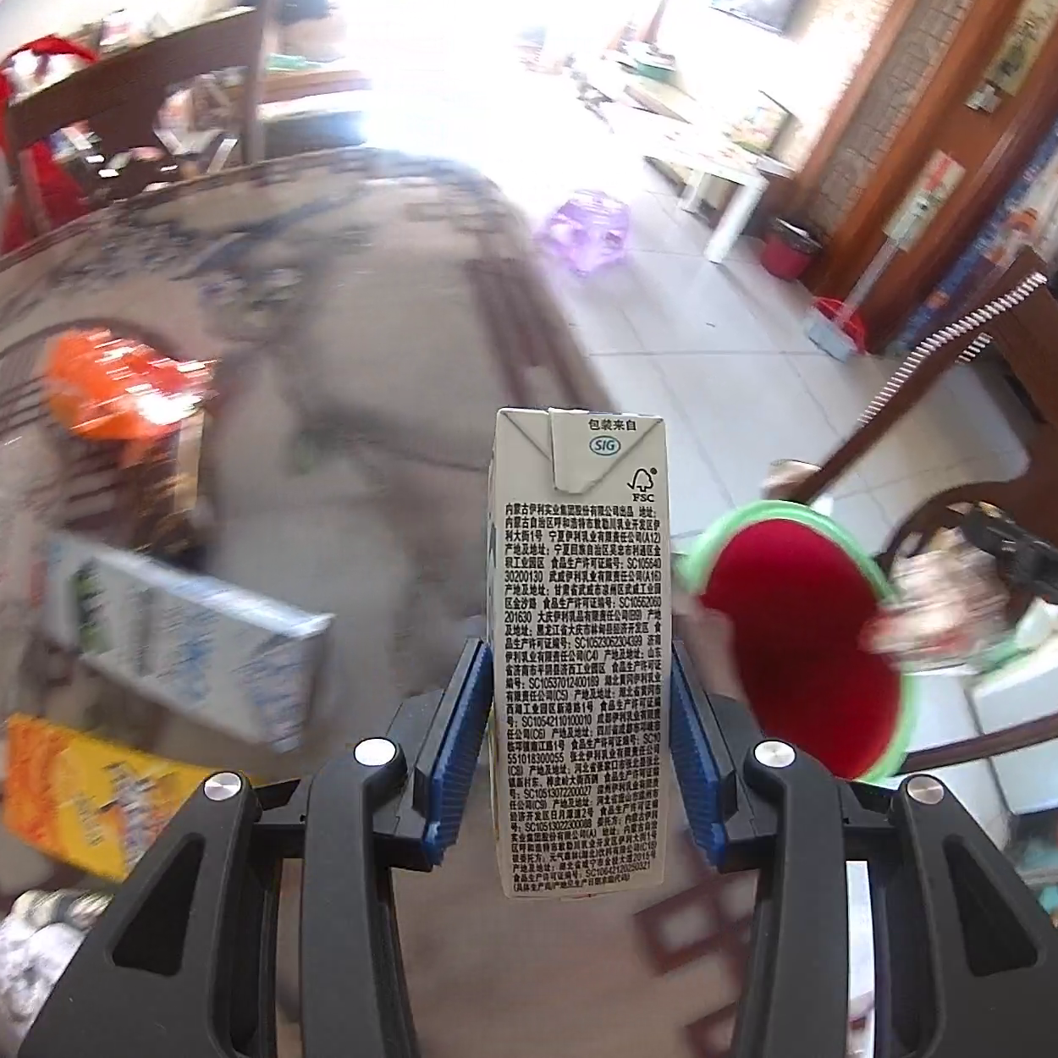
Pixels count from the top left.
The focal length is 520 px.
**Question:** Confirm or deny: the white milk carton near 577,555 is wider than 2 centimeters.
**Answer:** Yes.

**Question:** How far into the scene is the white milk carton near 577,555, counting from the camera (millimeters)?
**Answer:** Roughly 105 millimeters.

